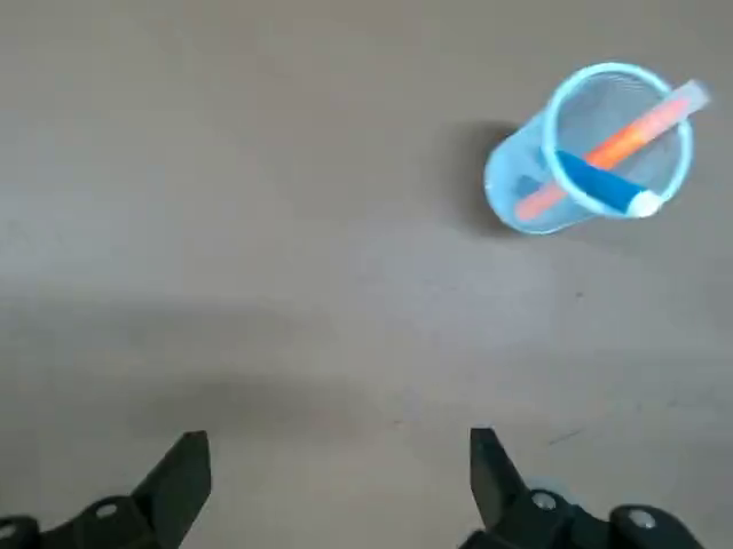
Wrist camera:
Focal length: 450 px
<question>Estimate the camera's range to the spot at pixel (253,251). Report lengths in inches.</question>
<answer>It's 12.7 inches away.</answer>
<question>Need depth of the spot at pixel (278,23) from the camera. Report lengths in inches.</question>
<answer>Somewhere near 13.0 inches.</answer>
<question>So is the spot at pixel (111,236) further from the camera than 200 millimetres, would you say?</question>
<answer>Yes</answer>
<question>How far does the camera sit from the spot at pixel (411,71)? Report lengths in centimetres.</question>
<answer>The spot at pixel (411,71) sits about 33.8 centimetres away.</answer>
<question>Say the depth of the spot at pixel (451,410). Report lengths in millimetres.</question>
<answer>Its depth is about 332 millimetres.</answer>
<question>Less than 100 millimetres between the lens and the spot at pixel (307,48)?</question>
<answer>No</answer>
